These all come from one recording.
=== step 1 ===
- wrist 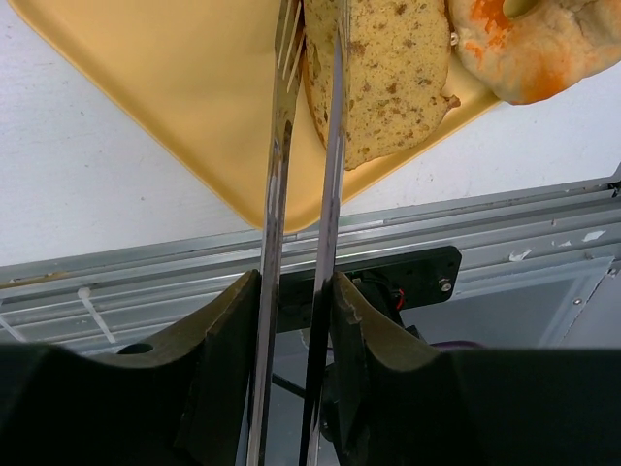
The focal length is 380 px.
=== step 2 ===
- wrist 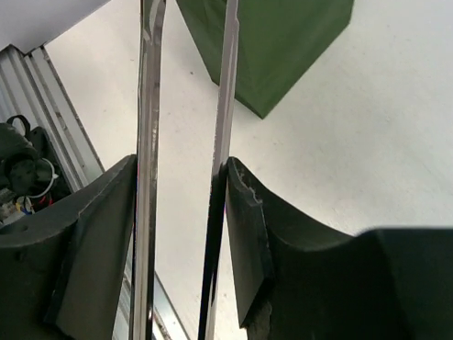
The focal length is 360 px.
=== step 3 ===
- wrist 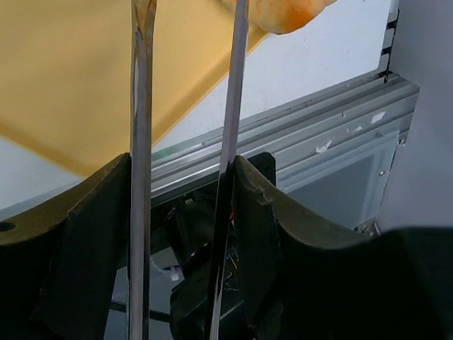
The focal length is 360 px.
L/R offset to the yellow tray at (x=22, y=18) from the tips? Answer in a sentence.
The sideways correction needed to align the end effector with the yellow tray at (x=22, y=18) is 98 mm left.
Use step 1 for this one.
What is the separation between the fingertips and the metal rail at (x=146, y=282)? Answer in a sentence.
From the fingertips, the distance to the metal rail at (x=146, y=282) comes to 209 mm.
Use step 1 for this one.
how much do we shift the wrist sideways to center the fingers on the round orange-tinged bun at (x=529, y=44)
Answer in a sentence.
Lining my fingers up with the round orange-tinged bun at (x=529, y=44) takes a sideways move of 123 mm right.
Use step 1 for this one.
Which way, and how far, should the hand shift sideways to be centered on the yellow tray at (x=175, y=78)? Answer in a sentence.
I need to move sideways to line up with the yellow tray at (x=175, y=78), and the move is 69 mm left.
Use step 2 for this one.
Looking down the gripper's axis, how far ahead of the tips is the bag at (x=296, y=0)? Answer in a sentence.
Measured along the approach axis, the fingertips are short of the bag at (x=296, y=0) by 258 mm.
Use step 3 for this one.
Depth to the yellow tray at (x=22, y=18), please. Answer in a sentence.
The yellow tray at (x=22, y=18) is at a depth of 212 mm.
